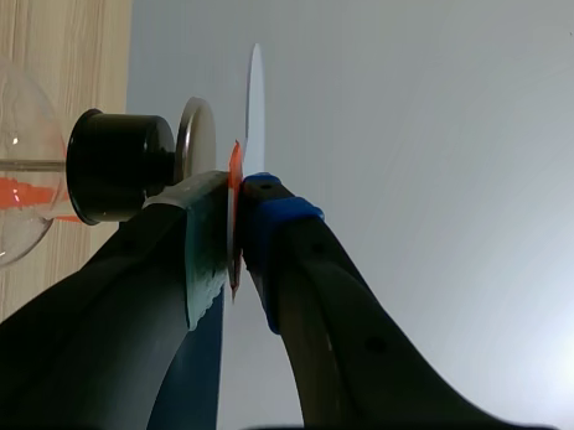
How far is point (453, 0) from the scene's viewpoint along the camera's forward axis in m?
0.608

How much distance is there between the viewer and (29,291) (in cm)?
35.8

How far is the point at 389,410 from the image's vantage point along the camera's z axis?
0.058 meters

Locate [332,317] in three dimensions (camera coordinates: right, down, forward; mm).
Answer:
(7, 15, 74)

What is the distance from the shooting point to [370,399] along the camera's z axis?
0.195 feet

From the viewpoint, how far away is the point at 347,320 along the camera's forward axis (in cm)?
7.3

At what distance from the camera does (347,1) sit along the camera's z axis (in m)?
0.608

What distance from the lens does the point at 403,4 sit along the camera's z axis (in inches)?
24.00

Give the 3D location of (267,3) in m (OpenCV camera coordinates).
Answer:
(-0.026, -0.273, 0.607)

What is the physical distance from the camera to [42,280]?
0.376m

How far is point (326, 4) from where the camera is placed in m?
0.608
